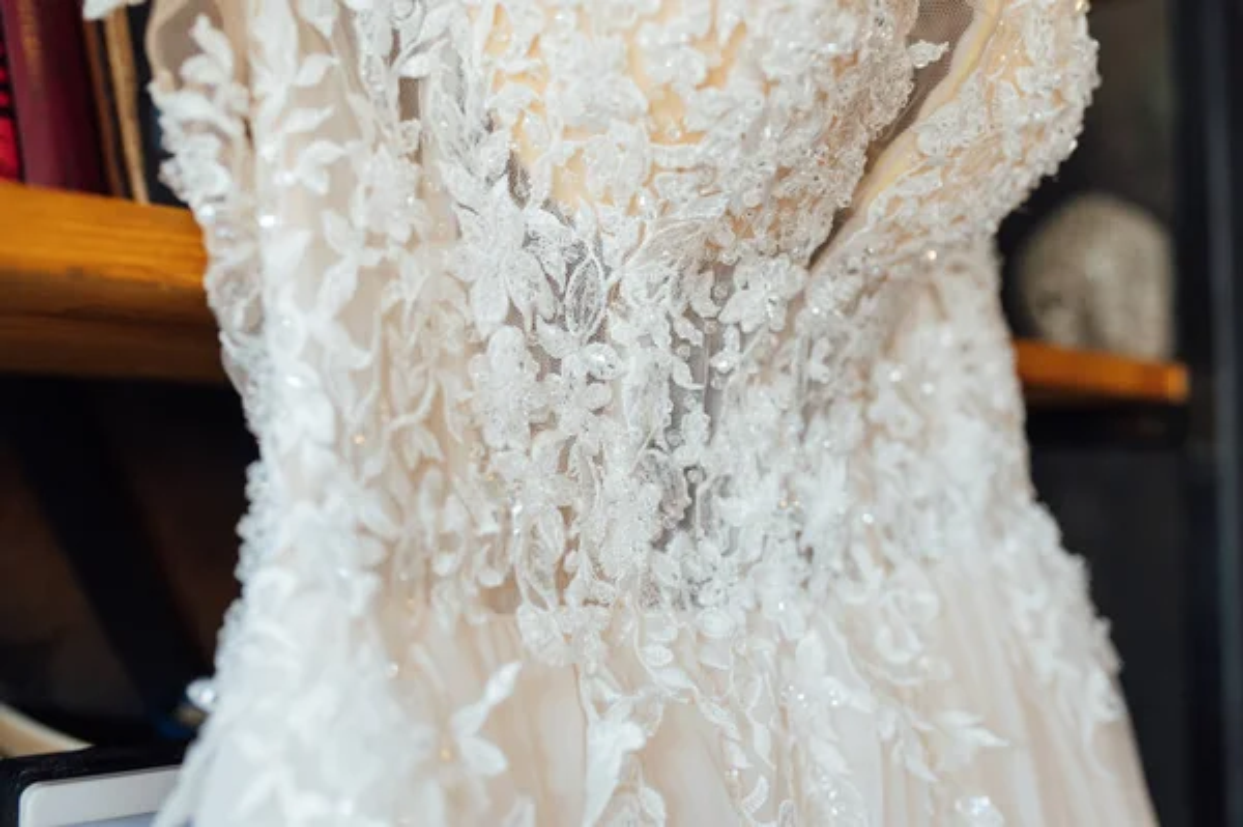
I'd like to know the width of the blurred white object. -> 0.14 metres
